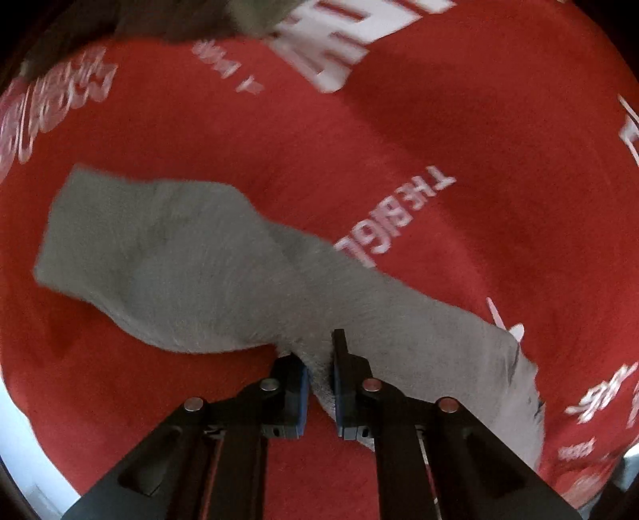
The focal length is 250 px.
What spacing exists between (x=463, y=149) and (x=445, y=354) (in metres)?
0.234

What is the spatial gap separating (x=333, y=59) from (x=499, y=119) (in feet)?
0.769

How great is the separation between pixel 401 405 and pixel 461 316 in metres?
0.169

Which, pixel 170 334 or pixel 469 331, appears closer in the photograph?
pixel 170 334

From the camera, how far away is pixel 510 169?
20.9cm

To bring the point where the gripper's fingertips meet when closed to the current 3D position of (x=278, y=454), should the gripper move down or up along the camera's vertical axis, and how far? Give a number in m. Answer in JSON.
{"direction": "down", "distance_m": 0.071}

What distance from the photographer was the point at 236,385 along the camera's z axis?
0.399ft

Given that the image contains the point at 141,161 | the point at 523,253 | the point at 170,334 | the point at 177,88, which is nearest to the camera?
the point at 170,334

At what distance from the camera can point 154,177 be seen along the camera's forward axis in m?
0.137

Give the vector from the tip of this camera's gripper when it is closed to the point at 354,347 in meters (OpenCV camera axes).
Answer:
(0.020, 0.009, 0.010)

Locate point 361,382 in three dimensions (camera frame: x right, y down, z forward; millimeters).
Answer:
(14, 38, 80)

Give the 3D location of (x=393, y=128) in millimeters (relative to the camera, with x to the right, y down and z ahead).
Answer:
(94, -189, 274)

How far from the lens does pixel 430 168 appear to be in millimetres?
277

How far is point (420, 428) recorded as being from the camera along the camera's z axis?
61mm

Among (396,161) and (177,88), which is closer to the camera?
(177,88)

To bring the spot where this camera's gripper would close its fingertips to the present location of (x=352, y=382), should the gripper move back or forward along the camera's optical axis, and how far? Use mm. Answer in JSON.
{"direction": "back", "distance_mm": 49}

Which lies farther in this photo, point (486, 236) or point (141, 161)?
point (486, 236)

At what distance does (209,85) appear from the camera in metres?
0.174

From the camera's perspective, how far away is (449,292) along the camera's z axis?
9.25 inches

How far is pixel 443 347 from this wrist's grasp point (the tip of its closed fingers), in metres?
0.110

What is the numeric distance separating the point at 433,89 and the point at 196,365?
350mm

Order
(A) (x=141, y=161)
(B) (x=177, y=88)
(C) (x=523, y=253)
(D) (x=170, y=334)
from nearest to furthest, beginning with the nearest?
(D) (x=170, y=334)
(A) (x=141, y=161)
(B) (x=177, y=88)
(C) (x=523, y=253)

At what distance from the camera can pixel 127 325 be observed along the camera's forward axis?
0.332 ft

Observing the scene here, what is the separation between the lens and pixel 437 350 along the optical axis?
0.170m

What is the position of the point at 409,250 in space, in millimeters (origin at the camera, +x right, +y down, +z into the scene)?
(85, -21, 226)

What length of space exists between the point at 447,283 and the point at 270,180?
0.201m

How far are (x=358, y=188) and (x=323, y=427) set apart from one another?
0.662 feet
